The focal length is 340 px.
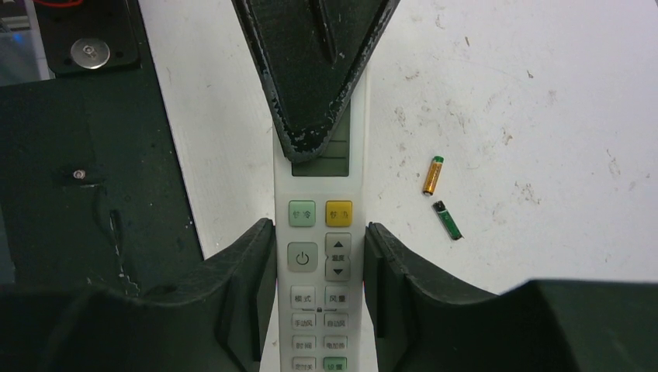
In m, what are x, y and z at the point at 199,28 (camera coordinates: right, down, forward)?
(-0.125, -0.154, 0.327)

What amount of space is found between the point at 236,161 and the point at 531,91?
36.2 centimetres

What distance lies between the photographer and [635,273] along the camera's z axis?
1.302 ft

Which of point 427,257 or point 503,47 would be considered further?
point 503,47

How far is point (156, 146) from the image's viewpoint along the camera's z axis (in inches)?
11.70

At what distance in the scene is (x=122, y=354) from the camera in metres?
0.043

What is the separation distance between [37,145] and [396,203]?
12.59 inches

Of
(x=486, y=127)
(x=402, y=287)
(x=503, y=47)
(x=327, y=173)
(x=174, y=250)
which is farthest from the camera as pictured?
(x=503, y=47)

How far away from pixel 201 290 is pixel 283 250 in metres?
0.059

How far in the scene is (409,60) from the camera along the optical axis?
14.82 inches

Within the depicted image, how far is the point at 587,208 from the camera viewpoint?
1.306 ft

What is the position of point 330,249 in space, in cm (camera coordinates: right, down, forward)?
(0.2, 2.4, 12.9)

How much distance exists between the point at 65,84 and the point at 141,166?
3.76 inches

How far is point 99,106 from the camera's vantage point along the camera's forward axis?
0.954ft

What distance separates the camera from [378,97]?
359 millimetres

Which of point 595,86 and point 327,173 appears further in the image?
point 595,86

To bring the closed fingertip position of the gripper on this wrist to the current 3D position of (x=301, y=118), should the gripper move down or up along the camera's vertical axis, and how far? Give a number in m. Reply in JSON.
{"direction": "up", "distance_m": 0.041}

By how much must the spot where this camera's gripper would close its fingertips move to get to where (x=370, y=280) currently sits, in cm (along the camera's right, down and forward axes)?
(1.9, 1.7, -2.4)

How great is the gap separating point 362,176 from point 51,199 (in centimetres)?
27.6

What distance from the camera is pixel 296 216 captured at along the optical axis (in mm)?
127

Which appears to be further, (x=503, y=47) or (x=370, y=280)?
(x=503, y=47)

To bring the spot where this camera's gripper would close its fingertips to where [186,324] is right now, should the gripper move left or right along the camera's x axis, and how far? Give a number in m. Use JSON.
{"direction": "left", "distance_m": 0.020}

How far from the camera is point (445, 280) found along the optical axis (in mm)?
82

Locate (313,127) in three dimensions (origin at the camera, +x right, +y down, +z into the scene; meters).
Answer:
(-0.005, -0.020, 0.115)

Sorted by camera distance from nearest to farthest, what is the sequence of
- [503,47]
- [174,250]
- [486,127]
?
[174,250] < [486,127] < [503,47]

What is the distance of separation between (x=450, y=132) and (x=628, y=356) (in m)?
0.367

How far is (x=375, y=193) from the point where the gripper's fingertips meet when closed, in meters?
0.195
